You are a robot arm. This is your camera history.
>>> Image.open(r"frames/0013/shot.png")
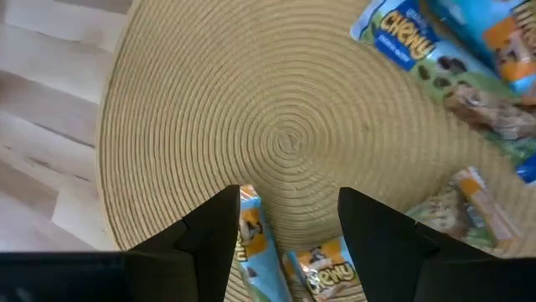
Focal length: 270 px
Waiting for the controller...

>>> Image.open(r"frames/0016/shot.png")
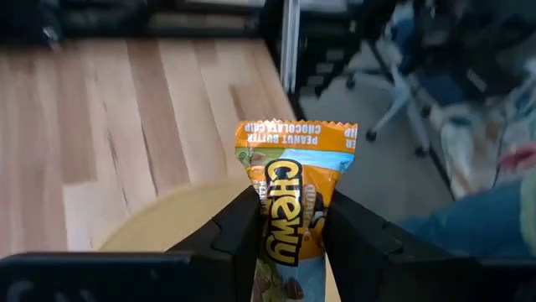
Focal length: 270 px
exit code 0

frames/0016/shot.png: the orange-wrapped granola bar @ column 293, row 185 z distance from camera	9 centimetres
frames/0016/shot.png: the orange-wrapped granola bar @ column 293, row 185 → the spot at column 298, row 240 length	2 centimetres
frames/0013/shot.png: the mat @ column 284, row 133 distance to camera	21 centimetres
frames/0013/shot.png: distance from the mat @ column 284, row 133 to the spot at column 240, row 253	9 centimetres
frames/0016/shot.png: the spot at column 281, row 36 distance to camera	47 centimetres
